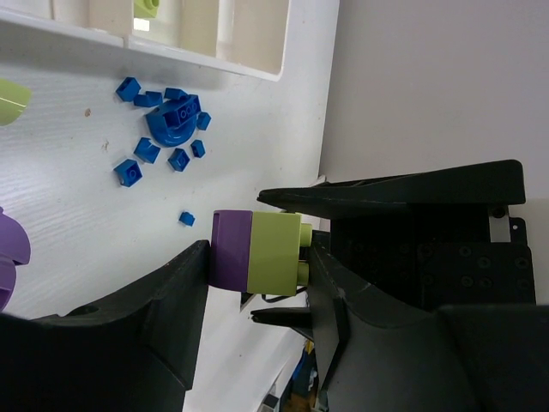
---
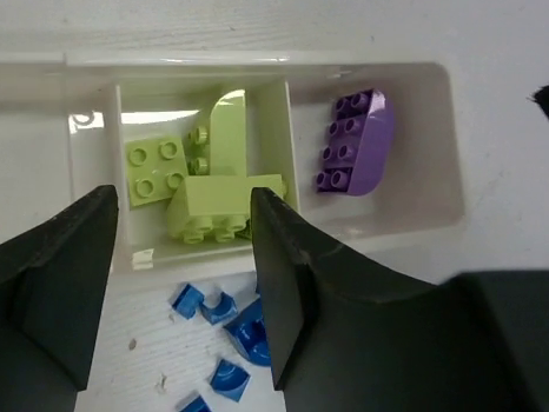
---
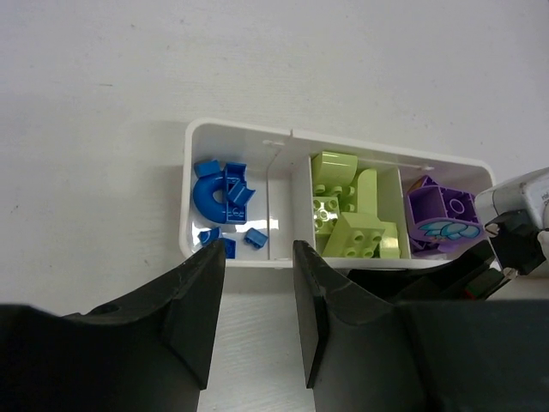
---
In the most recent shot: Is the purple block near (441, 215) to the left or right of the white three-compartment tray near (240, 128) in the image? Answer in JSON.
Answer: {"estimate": "right"}
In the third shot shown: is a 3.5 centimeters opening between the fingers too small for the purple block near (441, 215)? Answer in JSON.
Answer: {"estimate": true}
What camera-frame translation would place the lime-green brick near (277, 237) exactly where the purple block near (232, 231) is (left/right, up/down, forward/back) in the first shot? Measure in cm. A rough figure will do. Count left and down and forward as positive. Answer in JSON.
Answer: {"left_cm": 2, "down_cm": 0, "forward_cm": 0}
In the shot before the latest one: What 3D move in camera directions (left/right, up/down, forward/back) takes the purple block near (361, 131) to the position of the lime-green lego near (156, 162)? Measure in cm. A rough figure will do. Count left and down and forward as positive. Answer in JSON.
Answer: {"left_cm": 11, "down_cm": 2, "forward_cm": -3}
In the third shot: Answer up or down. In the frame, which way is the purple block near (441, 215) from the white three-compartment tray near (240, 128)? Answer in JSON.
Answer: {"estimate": "down"}
